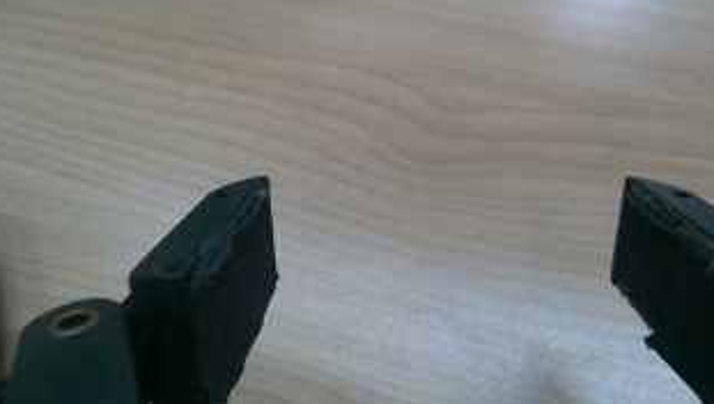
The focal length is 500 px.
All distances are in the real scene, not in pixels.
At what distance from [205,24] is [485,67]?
0.420 ft

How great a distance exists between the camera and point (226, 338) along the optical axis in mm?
78

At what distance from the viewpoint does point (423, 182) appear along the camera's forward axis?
16.5 centimetres

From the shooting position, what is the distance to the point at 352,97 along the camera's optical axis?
0.191 meters

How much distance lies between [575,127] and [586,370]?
0.084 metres

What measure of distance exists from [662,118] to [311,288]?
0.440 ft

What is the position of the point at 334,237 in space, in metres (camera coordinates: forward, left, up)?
(0.158, 0.007, -0.011)

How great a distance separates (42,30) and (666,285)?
273 mm

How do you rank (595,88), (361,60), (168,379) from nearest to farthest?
1. (168,379)
2. (595,88)
3. (361,60)

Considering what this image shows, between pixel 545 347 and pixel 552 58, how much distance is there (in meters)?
0.116

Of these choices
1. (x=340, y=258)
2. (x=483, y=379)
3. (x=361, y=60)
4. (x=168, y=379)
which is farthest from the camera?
(x=361, y=60)

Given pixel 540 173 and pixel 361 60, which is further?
pixel 361 60

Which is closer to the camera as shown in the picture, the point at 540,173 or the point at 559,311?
the point at 559,311

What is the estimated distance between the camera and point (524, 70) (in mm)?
188

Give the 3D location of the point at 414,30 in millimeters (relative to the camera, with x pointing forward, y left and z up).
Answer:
(209, -25, 73)

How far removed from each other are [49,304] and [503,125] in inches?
6.14

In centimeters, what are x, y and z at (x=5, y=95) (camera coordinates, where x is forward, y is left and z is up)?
(21.8, 14.5, 4.5)

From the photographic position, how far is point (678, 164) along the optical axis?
0.511ft

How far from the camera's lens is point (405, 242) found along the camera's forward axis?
0.504 feet

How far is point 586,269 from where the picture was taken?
0.461 feet

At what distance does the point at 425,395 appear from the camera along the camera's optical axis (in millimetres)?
129

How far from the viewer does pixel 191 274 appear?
0.228 ft
